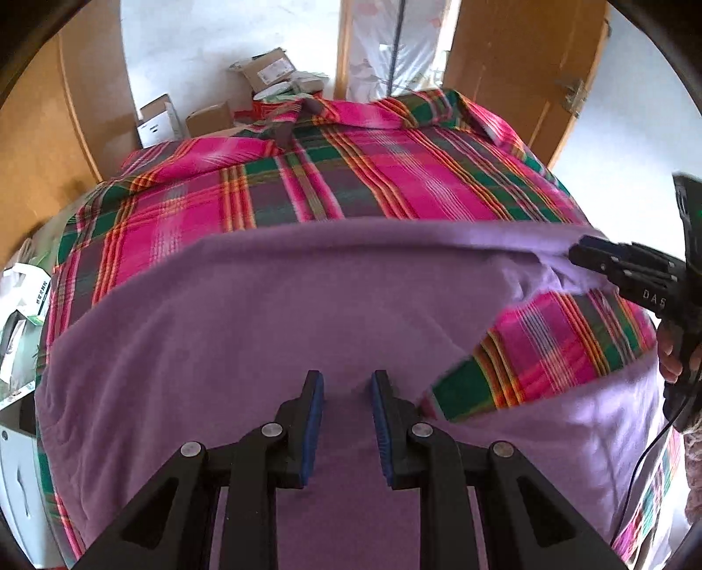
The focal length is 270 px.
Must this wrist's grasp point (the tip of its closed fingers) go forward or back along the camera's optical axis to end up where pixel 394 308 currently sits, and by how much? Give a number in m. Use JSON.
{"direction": "forward", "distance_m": 0.036}

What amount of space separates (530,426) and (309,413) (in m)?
0.14

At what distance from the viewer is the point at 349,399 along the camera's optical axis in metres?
0.14

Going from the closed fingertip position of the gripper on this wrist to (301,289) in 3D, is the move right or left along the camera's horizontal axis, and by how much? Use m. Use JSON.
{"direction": "left", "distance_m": 0.030}

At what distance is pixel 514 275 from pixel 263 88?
1131 millimetres

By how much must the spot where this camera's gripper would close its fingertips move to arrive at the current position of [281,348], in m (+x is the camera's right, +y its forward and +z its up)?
(-0.038, 0.020, 0.012)

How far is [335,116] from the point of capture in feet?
0.95

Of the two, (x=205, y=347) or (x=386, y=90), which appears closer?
(x=205, y=347)

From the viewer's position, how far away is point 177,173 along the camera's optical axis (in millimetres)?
243

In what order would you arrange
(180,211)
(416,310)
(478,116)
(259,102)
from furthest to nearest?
(259,102) > (478,116) > (180,211) > (416,310)

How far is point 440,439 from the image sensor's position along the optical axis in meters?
0.07

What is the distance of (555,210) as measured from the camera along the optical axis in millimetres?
288

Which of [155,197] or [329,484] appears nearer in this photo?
[329,484]

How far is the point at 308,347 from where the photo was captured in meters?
0.15

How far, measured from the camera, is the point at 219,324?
0.15 metres

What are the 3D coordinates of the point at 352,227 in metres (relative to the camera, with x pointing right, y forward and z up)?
(0.003, 0.189, 0.059)

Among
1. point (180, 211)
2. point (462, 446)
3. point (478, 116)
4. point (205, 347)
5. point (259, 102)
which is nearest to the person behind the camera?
point (462, 446)

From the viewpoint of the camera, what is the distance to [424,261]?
0.19m

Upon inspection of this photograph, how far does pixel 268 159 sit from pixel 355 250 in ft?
0.60

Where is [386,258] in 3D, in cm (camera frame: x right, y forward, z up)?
(2.7, 18.9, 3.5)

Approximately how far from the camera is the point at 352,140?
0.31 metres

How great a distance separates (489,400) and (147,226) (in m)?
0.33

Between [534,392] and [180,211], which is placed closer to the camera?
[534,392]

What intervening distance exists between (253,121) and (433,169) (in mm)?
1026

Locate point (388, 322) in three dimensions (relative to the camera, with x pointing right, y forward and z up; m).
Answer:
(0.025, 0.160, -0.008)

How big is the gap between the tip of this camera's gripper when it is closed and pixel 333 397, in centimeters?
1.7

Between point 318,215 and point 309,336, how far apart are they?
0.12 m
